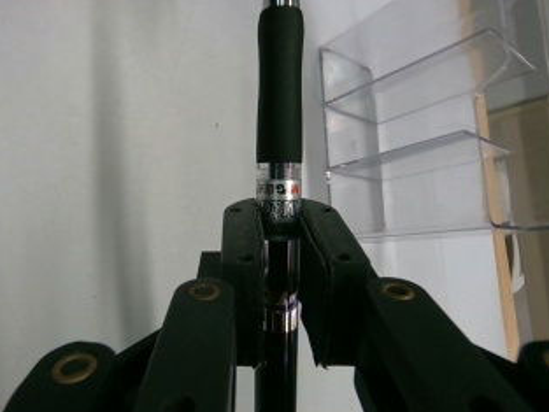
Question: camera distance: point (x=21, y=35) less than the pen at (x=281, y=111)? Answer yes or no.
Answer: no

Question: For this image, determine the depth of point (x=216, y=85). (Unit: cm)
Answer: Looks like 18.9 centimetres.

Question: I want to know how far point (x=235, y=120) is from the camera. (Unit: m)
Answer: Roughly 0.194 metres from the viewpoint.

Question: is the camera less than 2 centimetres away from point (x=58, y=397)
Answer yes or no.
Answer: no

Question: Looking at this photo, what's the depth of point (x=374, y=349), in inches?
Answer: Somewhere near 2.8 inches.

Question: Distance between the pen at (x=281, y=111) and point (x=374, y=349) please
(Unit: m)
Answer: Close to 0.059 metres.

